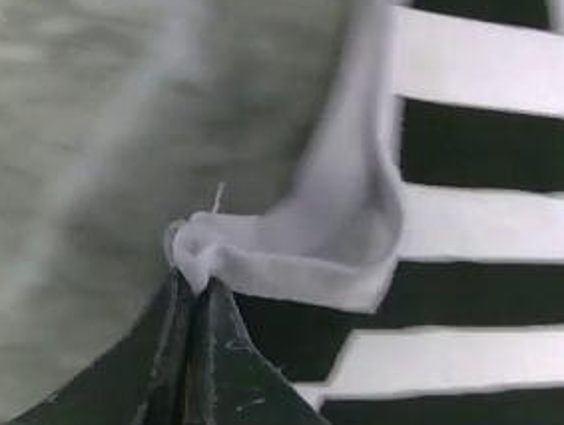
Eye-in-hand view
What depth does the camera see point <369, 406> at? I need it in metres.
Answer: Around 0.201 m
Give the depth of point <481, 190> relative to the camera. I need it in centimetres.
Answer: Around 19.1 cm
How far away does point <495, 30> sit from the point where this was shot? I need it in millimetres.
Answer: Around 175 mm
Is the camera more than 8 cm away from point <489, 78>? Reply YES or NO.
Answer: YES
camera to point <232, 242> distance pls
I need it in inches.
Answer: Around 6.6 in
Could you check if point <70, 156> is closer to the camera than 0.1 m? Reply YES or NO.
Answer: NO
